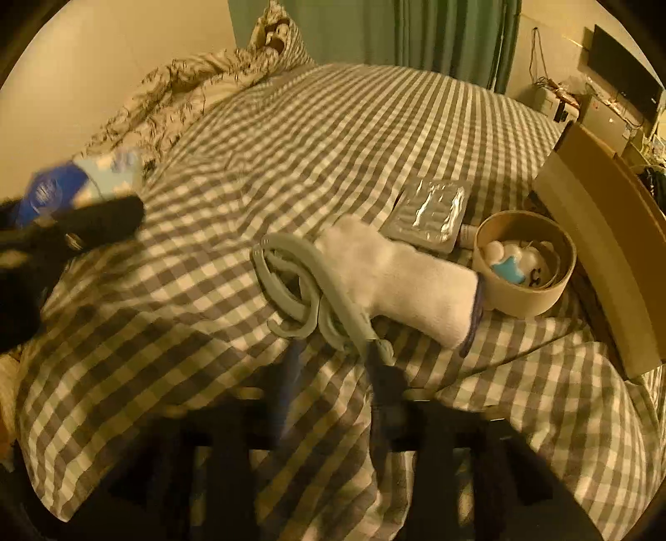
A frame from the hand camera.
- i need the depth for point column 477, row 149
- 0.272m
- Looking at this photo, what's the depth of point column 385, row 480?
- 0.106m
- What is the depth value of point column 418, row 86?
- 0.373m
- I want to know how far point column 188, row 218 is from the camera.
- 0.181m
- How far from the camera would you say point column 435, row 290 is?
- 0.144m
